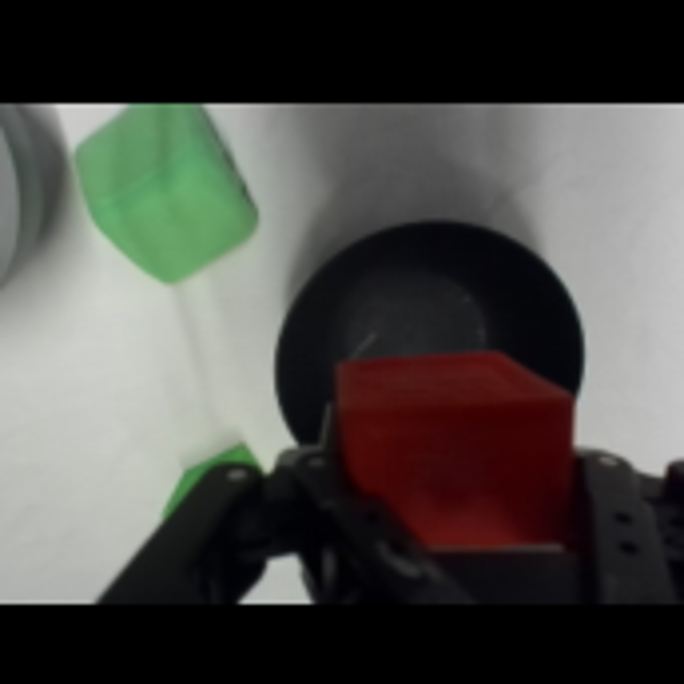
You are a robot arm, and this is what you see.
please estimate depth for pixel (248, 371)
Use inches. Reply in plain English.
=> The camera is 13.4 inches from pixel (248, 371).
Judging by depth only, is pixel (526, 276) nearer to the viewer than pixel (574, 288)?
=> Yep
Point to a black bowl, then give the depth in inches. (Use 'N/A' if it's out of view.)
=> (320, 328), 12.1 inches
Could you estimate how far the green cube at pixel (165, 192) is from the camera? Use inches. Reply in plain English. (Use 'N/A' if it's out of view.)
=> 10.4 inches from the camera.
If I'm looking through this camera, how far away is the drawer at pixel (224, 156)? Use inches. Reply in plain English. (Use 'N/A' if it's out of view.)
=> N/A
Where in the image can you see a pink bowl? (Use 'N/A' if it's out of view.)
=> N/A
